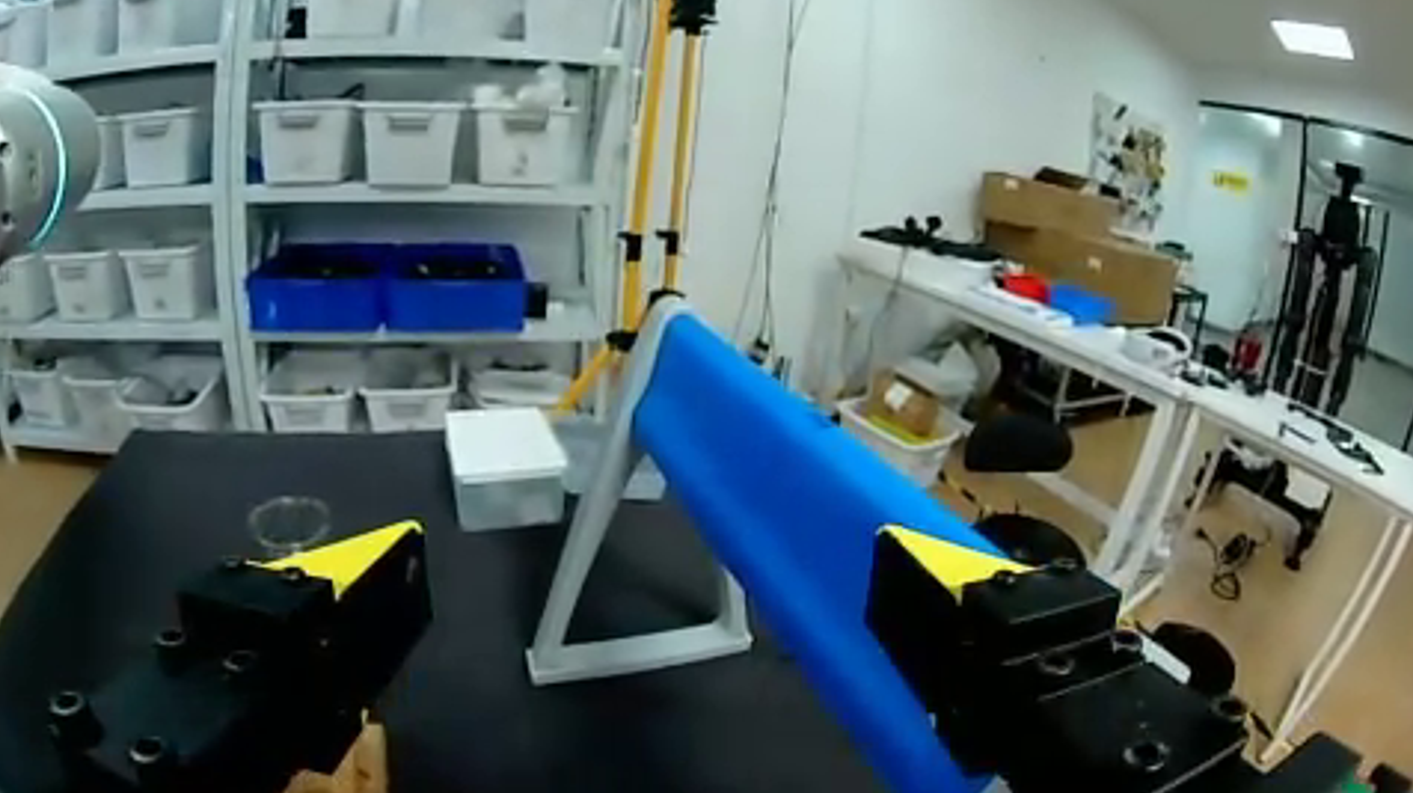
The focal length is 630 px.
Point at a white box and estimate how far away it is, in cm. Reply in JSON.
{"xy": [500, 467], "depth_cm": 54.1}
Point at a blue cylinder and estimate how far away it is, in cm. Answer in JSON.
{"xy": [776, 545], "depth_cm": 20.0}
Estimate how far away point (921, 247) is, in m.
2.160
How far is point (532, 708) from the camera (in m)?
0.354
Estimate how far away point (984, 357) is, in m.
2.784
